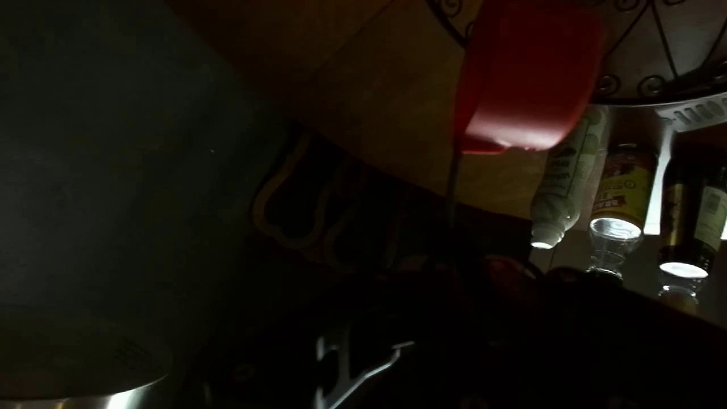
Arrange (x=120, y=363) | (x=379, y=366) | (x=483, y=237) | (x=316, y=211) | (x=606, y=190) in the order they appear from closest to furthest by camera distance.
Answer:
(x=379, y=366) < (x=120, y=363) < (x=606, y=190) < (x=483, y=237) < (x=316, y=211)

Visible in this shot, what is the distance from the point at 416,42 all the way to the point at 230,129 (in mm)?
741

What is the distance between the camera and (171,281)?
1.123 m

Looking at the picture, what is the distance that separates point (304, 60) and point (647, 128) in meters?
0.519

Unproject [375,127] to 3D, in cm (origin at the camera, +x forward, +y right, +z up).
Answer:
(79.5, 1.7, 15.0)

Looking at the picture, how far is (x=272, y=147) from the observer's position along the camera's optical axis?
4.346ft

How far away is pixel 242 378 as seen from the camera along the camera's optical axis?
8.3 cm

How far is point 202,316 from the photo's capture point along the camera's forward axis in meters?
1.242

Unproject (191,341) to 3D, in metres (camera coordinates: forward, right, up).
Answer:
(1.226, -0.516, -0.398)

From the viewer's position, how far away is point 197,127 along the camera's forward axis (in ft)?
3.484

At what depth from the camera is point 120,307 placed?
101.5 cm

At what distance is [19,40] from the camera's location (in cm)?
68.0

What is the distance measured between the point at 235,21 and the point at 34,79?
362 mm

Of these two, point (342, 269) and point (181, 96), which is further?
point (342, 269)

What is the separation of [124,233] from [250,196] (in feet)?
1.294

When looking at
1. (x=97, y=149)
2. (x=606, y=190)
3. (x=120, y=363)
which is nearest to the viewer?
(x=120, y=363)

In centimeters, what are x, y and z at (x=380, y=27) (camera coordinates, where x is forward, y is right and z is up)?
(57.3, 1.9, 24.5)

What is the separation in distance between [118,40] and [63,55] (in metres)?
0.112

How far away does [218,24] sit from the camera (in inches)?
29.14

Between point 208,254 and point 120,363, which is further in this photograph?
point 208,254

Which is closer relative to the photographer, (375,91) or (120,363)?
(120,363)

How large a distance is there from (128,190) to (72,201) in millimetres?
120

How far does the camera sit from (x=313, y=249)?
1.301 metres
